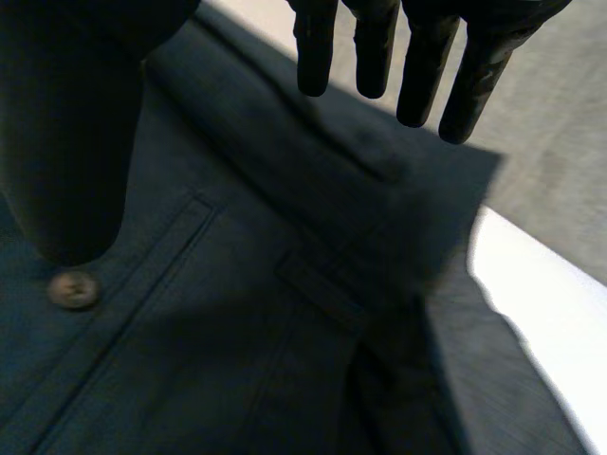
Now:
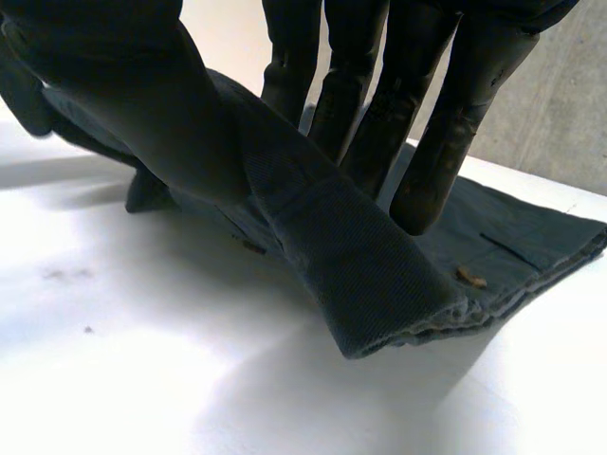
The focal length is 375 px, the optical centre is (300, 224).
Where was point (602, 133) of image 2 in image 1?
[585, 199]
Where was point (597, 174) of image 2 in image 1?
[568, 238]
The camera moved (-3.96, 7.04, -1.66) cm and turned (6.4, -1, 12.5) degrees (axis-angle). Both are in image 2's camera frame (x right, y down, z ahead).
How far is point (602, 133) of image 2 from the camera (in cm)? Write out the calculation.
Same point in image 1: (585, 199)
Lens distortion: small
Corrected for the turn = (585, 199) rotated by (-6.4, 1, -12.5) degrees = (585, 179)
Parallax in y = 179 - 133 = 46 px
Pixels from centre = 179 - 224 = -45 px
Depth = (focal length * move down - pixels from centre * move ahead) / parallax = (375 * 7.04 - (-45) * (-1.66)) / 46 = (2640 - 74.7) / 46 = 2565.3 / 46 = 55.8 cm
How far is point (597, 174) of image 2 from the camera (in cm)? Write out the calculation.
Same point in image 1: (568, 238)
Lens distortion: small
Corrected for the turn = (568, 238) rotated by (-6.4, 1, -12.5) degrees = (580, 220)
Parallax in y = 220 - 174 = 46 px
Pixels from centre = 220 - 224 = -4 px
Depth = (focal length * move down - pixels from centre * move ahead) / parallax = (375 * 7.04 - (-4) * (-1.66)) / 46 = (2640 - 6.64) / 46 = 2633.36 / 46 = 57.2 cm
